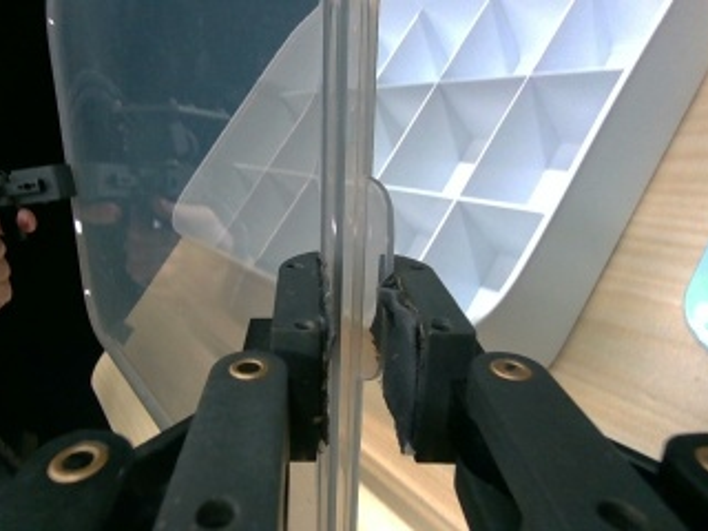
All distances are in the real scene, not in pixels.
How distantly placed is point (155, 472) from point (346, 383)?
0.128 feet

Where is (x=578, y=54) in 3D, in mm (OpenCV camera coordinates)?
(127, -120, 285)

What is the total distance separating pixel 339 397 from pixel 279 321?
0.02m

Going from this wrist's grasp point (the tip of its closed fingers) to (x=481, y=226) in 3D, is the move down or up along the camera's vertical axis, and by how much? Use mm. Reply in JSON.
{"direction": "up", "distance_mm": 26}

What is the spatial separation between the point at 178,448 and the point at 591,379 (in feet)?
0.67

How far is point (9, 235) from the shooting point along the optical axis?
1.140 ft

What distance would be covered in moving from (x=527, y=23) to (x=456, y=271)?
18.5 cm

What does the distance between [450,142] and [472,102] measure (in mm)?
31

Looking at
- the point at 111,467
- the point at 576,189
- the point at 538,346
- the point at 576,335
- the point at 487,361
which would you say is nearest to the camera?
the point at 111,467

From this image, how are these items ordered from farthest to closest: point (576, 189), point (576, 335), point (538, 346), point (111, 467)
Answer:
point (576, 335) > point (538, 346) > point (576, 189) > point (111, 467)

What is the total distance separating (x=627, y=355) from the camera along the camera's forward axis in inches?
8.63

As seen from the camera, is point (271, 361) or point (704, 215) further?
point (704, 215)

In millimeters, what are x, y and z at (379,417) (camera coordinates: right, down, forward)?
(14, 85, 273)

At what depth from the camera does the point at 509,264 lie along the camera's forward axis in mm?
271

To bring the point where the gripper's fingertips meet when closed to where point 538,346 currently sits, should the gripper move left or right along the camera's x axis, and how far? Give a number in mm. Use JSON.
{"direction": "right", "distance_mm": 80}

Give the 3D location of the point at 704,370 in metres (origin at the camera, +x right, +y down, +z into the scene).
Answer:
(0.137, 0.041, 0.201)

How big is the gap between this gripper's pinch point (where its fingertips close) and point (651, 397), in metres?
0.16

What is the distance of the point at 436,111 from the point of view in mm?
310

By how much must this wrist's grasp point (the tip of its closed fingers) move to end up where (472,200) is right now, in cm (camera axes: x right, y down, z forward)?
(5.8, -3.8, 12.6)

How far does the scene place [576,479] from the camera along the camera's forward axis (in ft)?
0.17

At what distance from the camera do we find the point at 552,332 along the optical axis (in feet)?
0.72

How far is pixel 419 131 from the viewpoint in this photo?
0.995 feet

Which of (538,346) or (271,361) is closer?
(271,361)

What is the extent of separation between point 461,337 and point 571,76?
0.720 feet

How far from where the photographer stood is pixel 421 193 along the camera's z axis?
263 millimetres

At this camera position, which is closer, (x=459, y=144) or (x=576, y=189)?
(x=576, y=189)

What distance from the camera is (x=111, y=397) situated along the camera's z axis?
45.7 cm
